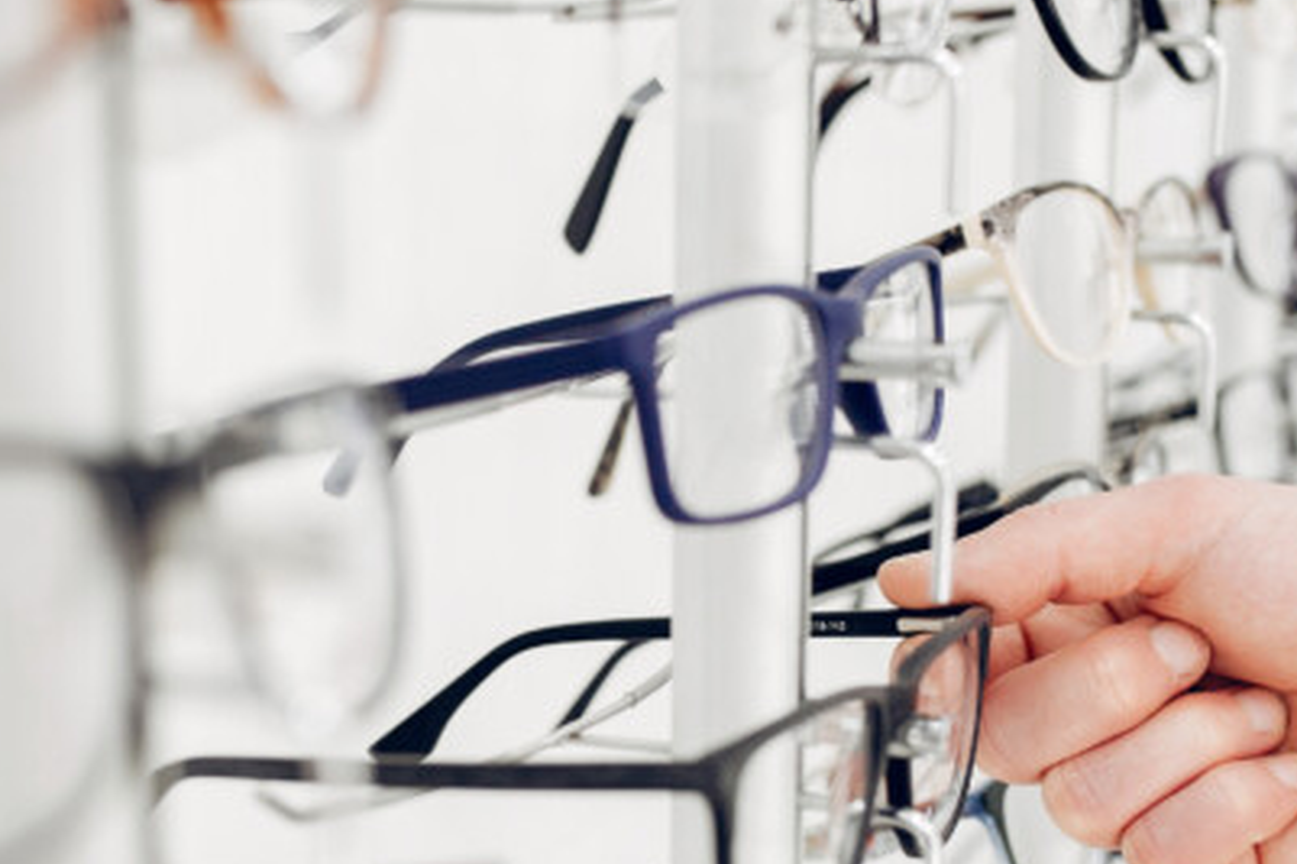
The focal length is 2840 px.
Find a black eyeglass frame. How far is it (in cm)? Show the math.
Location: (680, 775)
Opposite edges: (156, 800), (971, 755)
Apparent size = √((971 − 156)² + (800 − 755)²) = 816 px
Actual size ≈ 12.1 cm
Depth = focal length × actual size ÷ apparent size = 2840 × 12.1 ÷ 816 = 42.1 cm
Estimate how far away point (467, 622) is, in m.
0.481
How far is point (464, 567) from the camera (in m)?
0.481
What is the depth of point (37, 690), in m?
0.342
